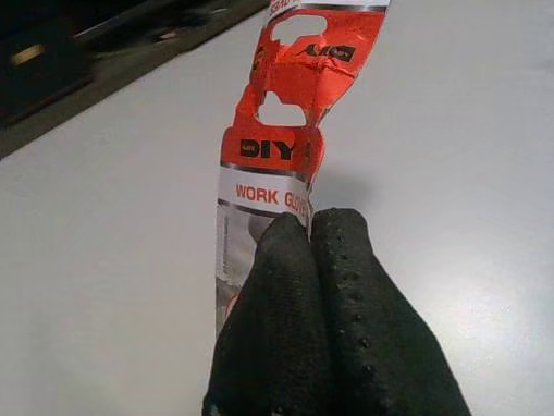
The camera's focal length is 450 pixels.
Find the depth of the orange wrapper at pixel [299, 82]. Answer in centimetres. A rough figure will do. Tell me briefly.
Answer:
The camera sees the orange wrapper at pixel [299, 82] at a depth of 11 centimetres.
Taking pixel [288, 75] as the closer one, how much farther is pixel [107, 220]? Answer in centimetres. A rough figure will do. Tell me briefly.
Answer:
The additional distance from the camera to pixel [107, 220], beyond pixel [288, 75], is 21 centimetres.
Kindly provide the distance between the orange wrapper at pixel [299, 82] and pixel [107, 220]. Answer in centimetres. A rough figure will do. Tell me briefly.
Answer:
Straight-line distance, the orange wrapper at pixel [299, 82] to pixel [107, 220]: 26 centimetres.
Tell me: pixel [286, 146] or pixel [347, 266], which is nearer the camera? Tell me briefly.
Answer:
Of pixel [286, 146] and pixel [347, 266], the shallower in depth is pixel [347, 266].
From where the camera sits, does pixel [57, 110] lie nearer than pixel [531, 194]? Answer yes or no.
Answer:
No
